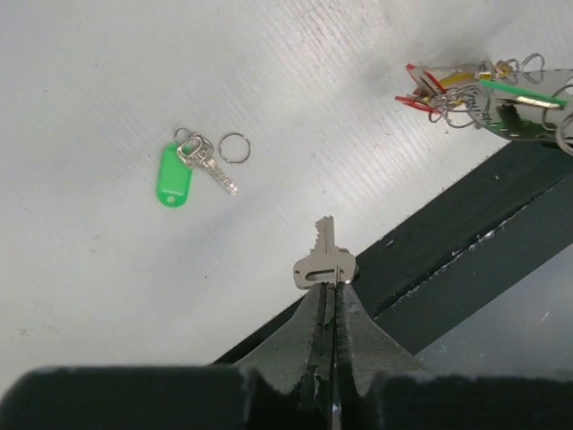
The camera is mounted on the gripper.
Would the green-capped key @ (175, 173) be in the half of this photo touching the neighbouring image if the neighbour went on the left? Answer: yes
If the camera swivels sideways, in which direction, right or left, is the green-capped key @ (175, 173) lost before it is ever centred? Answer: right
